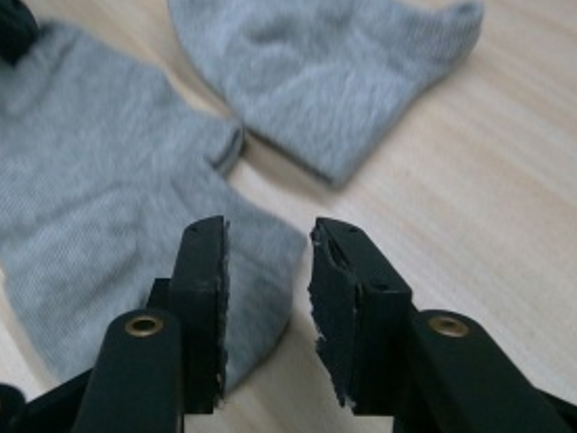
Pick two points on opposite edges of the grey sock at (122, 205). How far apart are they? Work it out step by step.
Actual size ≈ 8.1 cm
Edge pixels: (7, 278), (239, 132)
Size in the image = √((239 − 7)² + (278 − 132)²) = 274 px
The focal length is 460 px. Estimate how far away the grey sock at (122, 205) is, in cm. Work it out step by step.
Depth = focal length × actual size / size in the image = 460 × 8.1 / 274 = 13.6 cm
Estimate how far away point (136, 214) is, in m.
0.123
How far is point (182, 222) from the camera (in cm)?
12.2
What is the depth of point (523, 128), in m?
0.144
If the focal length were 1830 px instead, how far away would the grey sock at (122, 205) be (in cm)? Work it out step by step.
Depth = focal length × actual size / size in the image = 1830 × 8.1 / 274 = 54.1 cm
